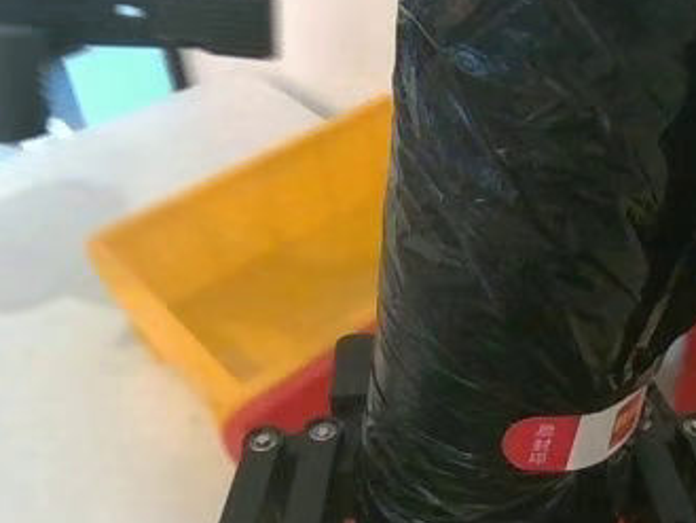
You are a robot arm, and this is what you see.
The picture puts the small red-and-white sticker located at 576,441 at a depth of 0.11 metres.
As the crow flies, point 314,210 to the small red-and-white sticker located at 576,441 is 0.48 metres.
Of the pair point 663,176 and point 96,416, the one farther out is point 96,416.
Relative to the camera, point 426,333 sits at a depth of 0.10 metres.
